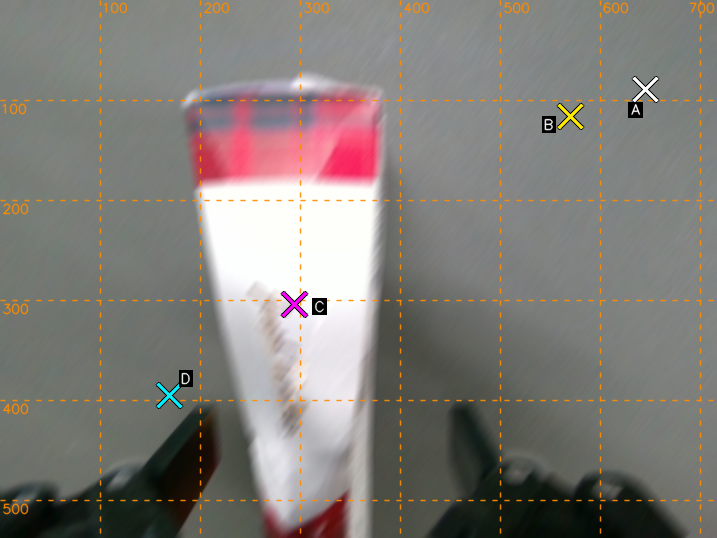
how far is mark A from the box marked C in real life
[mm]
around 175 mm

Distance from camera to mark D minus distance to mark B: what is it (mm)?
around 39 mm

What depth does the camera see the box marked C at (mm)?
around 87 mm

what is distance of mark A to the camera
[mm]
around 174 mm

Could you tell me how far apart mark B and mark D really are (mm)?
around 225 mm

